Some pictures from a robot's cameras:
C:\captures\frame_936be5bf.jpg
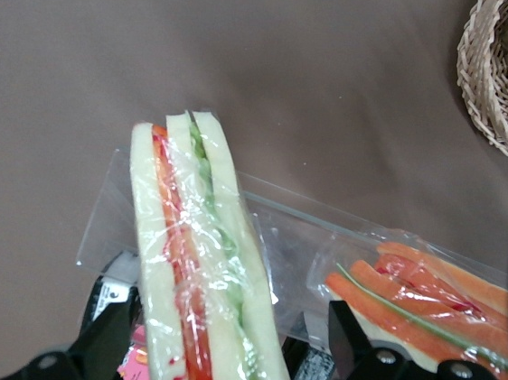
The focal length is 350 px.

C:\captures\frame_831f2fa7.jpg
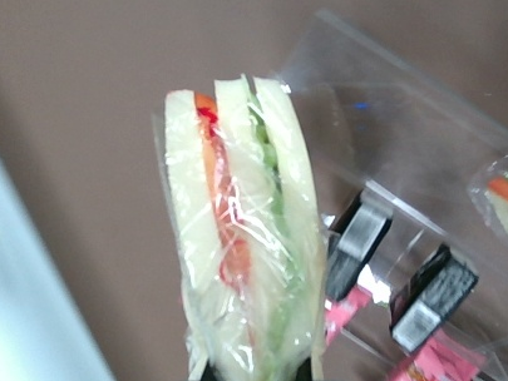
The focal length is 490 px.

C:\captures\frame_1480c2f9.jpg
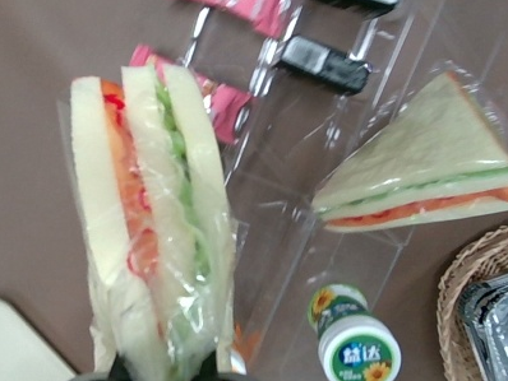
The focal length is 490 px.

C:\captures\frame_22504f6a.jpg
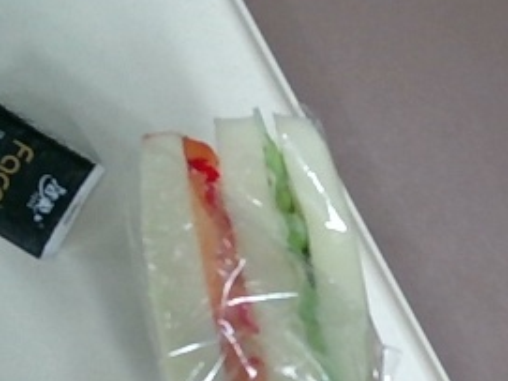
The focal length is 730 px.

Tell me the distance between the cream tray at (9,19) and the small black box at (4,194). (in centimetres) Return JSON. {"value_cm": 9.2}
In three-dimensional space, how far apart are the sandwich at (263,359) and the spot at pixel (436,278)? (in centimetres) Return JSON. {"value_cm": 26.1}
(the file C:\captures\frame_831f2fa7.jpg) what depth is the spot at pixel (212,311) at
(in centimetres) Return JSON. {"value_cm": 12.9}
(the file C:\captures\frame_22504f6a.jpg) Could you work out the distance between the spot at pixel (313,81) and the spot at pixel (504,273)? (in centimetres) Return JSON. {"value_cm": 14.3}
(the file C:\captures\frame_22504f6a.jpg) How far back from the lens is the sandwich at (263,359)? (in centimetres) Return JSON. {"value_cm": 13.4}
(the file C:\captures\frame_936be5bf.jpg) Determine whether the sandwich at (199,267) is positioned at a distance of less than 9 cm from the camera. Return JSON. {"value": false}
